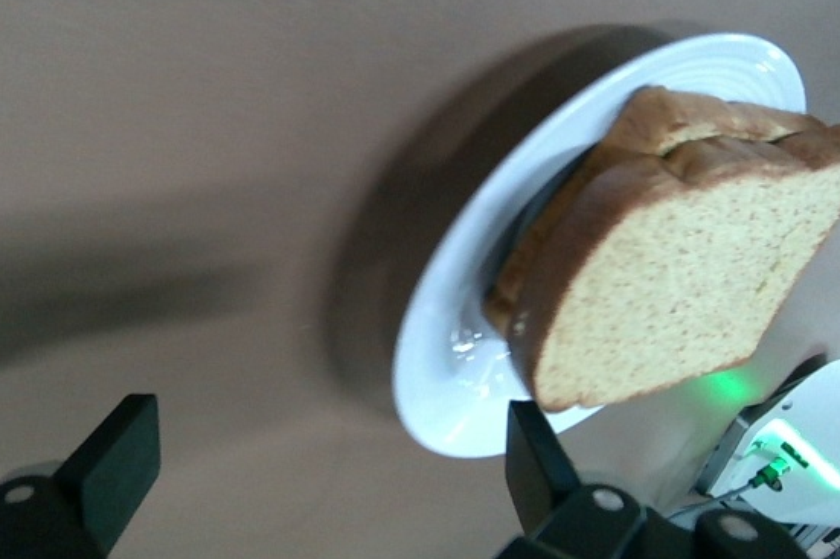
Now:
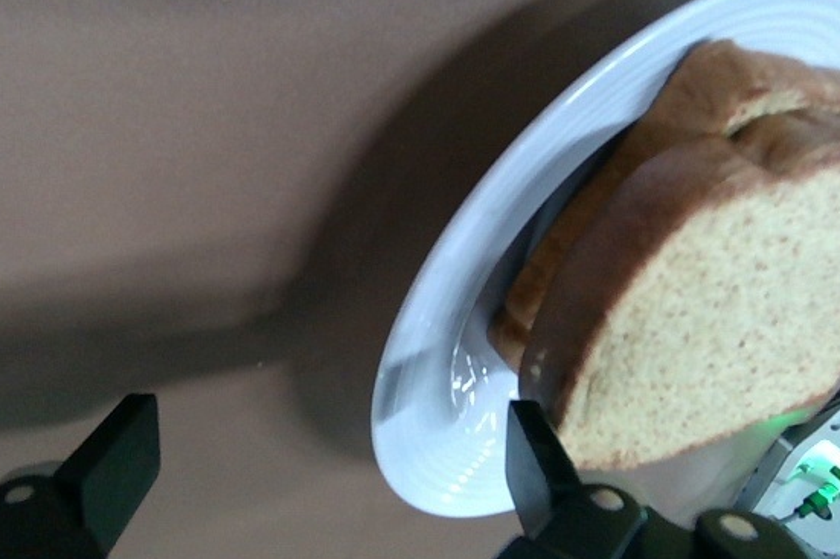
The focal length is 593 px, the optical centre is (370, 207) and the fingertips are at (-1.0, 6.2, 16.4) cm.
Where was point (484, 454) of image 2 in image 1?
[478, 406]
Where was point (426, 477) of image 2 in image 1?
[431, 420]
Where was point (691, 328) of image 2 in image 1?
[633, 296]
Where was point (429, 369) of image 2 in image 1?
[437, 333]
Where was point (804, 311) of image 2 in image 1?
[721, 287]
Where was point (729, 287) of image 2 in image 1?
[660, 265]
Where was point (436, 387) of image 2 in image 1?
[442, 347]
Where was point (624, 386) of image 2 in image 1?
[584, 339]
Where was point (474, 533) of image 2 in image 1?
[466, 473]
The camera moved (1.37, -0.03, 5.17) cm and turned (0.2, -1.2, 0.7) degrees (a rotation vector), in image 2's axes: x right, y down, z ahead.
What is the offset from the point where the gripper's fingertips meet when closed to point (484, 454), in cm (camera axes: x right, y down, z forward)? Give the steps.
Same point in image 1: (478, 406)
Lens distortion: small
Without the rotation = (478, 406) rotated by (-0.2, 1.2, -0.7) degrees = (493, 408)
Disparity in y = 408 - 454 = -46 px
Pixels from centre = 408 - 207 = 201 px
Depth = (focal length × move down - pixels from centre × move ahead) / disparity = (593 × (-0.03) - 201 × 5.17) / (-46) = (-17.79 - 1039.17) / (-46) = -1056.96 / (-46) = 23.0 cm
Right of the camera = (x - centre x) × depth / focal length = (484 - 370) × 23.0 / 593 = 4.4 cm
Down from the camera = (y - centre y) × depth / focal length = (454 - 207) × 23.0 / 593 = 9.6 cm
From the fingertips = (right, down, depth) - fingertips = (4.4, 9.6, 23.0) - (-1.0, 6.2, 16.4) = (5.4, 3.4, 6.6) cm
Is that point where the fingertips would close? no
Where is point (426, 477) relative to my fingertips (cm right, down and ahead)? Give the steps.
Same point in image 1: (431, 420)
Lens distortion: small
Without the rotation = (431, 420) rotated by (-0.2, 1.2, -0.7) degrees = (446, 422)
Disparity in y = 422 - 477 = -55 px
Pixels from centre = 422 - 207 = 215 px
Depth = (focal length × move down - pixels from centre × move ahead) / disparity = (593 × (-0.03) - 215 × 5.17) / (-55) = (-17.79 - 1111.55) / (-55) = -1129.34 / (-55) = 20.5 cm
Right of the camera = (x - centre x) × depth / focal length = (426 - 370) × 20.5 / 593 = 1.9 cm
Down from the camera = (y - centre y) × depth / focal length = (477 - 207) × 20.5 / 593 = 9.3 cm
From the fingertips = (right, down, depth) - fingertips = (1.9, 9.3, 20.5) - (-1.0, 6.2, 16.4) = (2.9, 3.1, 4.1) cm
Is that point where the fingertips would close? no
